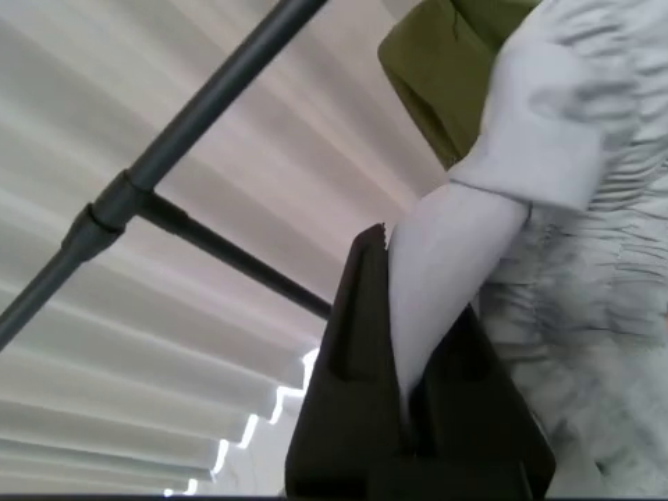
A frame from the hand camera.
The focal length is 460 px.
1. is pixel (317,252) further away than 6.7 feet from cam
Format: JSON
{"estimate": false}
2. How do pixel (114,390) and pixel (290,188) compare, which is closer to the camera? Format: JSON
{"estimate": "pixel (290,188)"}
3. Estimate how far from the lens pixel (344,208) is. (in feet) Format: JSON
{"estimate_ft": 4.4}
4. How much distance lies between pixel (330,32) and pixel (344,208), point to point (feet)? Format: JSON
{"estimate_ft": 1.6}
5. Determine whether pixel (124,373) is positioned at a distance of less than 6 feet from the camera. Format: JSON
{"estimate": true}
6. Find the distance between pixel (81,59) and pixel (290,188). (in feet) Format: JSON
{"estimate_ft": 1.8}
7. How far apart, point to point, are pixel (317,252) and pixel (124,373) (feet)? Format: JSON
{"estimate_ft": 2.3}
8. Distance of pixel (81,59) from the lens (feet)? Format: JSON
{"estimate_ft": 2.9}
